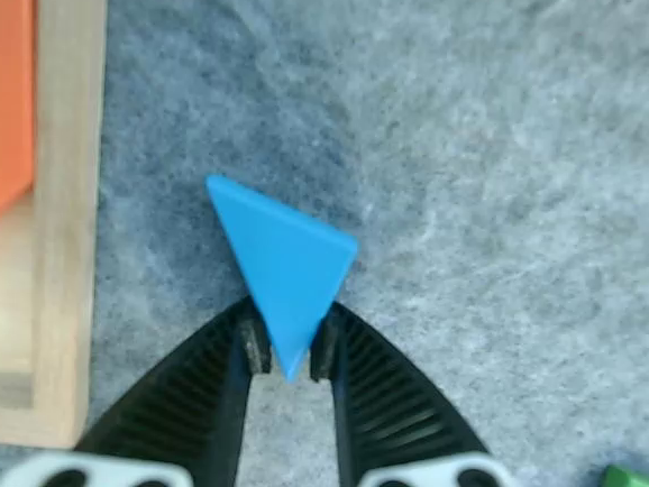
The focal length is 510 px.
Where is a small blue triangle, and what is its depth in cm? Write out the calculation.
Location: (293, 259)
Endpoints: (246, 280), (351, 236)
Span in the image = sqrt((351 - 246)**2 + (280 - 236)**2) = 114 px
Actual span ~ 2.4 cm
Depth = focal length * actual span / span in the image = 510 * 2.4 / 114 = 10.7 cm
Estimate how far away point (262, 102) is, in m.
0.11
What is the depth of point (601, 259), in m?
0.12
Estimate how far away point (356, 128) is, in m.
0.11
